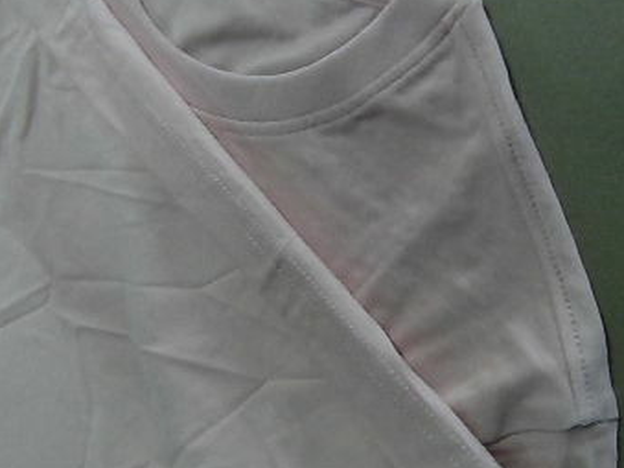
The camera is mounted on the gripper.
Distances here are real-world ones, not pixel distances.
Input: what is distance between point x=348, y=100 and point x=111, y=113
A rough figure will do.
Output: About 4 in
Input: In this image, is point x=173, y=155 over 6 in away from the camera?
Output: Yes
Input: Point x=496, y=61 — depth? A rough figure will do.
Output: About 10 in
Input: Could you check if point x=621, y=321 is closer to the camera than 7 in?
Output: No
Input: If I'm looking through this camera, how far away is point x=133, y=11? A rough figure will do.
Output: About 13 in
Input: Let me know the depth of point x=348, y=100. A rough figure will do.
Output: About 11 in
